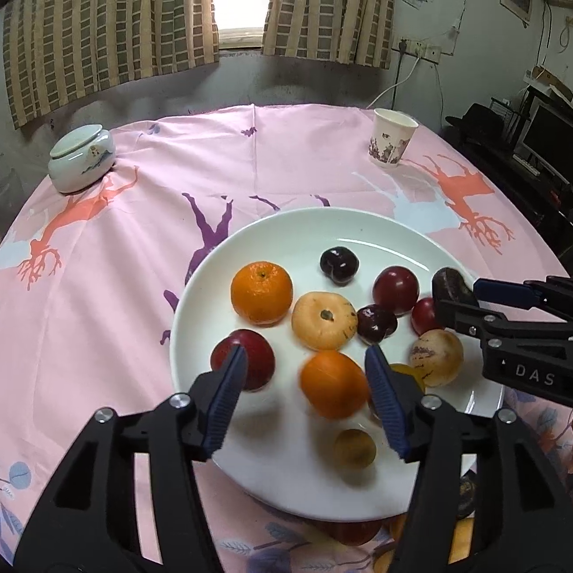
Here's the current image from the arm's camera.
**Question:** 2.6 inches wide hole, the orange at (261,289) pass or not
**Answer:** Yep

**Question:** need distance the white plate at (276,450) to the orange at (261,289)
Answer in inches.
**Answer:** About 4.3 inches

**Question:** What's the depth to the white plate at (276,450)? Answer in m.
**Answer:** About 0.147 meters

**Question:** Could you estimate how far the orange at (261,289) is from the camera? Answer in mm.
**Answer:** About 183 millimeters

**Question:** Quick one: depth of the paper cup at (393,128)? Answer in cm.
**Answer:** About 33.5 centimeters

